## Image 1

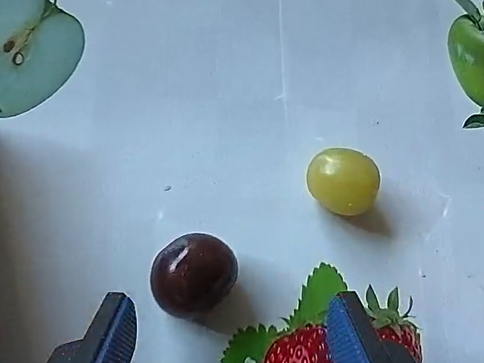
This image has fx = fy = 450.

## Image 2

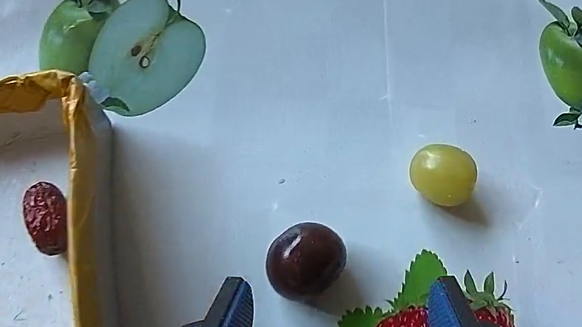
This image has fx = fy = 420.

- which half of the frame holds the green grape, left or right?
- right
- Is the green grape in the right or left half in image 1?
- right
